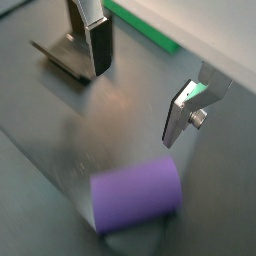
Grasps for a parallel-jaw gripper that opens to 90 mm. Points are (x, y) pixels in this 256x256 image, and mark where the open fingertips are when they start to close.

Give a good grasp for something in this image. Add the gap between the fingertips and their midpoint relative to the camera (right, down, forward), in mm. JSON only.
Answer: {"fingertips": [[128, 164], [142, 237]], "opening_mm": 69, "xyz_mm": [12, 66, 197]}

